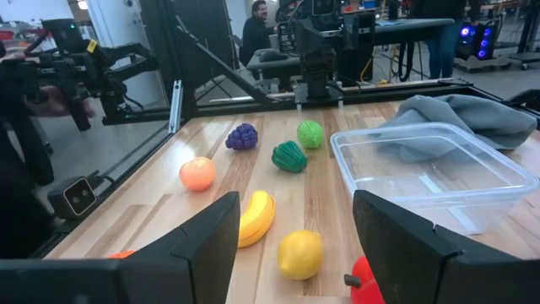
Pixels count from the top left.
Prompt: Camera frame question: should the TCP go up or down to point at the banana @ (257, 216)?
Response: Down

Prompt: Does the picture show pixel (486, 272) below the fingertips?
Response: Yes

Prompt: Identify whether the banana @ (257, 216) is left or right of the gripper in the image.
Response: Left

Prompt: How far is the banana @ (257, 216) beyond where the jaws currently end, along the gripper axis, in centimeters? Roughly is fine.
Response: 17 cm

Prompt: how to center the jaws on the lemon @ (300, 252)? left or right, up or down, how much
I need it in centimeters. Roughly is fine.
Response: 2 cm right; 11 cm down

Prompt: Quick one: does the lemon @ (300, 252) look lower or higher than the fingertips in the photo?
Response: Lower

